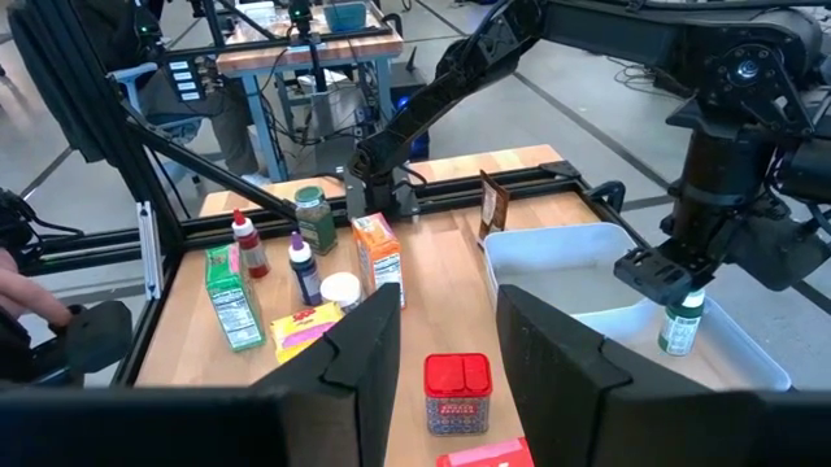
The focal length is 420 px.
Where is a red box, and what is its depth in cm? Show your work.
Pixel: (457, 371)
Edge pixels: (426, 395), (490, 392)
Apparent span = sqrt((490 - 426)^2 + (395 - 392)^2) = 64 px
True span: about 6.0 cm
Distance = focal length * true span / apparent span = 420 * 6.0 / 64 = 39.4 cm
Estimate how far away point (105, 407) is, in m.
0.033
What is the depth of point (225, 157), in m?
2.272
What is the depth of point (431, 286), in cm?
62.5
